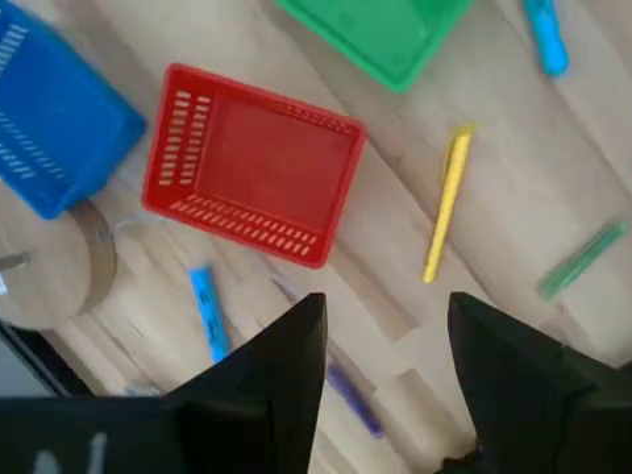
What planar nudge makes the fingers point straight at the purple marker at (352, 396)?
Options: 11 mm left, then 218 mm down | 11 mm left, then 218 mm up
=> 11 mm left, then 218 mm down
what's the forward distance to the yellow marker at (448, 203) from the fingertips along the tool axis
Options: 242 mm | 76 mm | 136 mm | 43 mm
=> 242 mm
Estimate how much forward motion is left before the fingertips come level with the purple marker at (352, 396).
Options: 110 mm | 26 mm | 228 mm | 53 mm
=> 228 mm
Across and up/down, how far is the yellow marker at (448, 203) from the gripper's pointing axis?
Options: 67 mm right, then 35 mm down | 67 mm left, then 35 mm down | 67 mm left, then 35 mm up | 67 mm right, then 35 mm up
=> 67 mm right, then 35 mm down
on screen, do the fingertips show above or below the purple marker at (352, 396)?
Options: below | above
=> above
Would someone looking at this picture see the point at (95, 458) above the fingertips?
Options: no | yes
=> no
